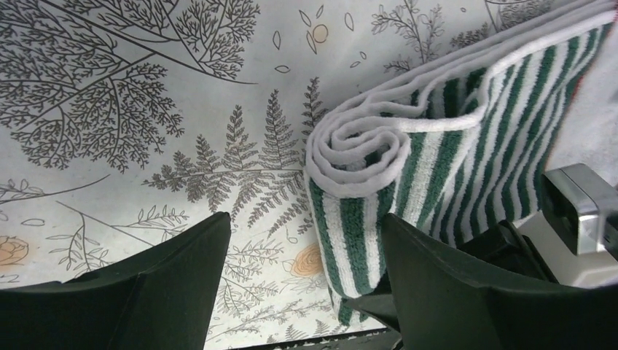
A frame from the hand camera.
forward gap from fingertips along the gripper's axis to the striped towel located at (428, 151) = 24 mm
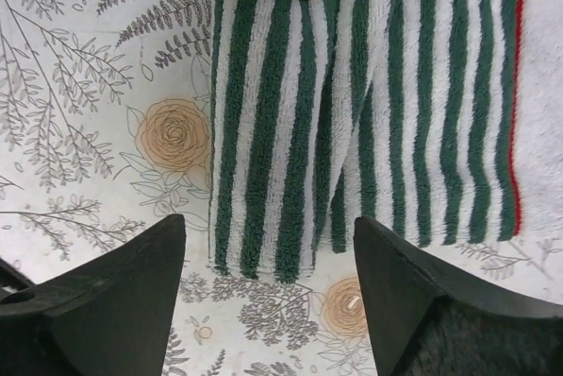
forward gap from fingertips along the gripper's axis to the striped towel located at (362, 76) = 78 mm
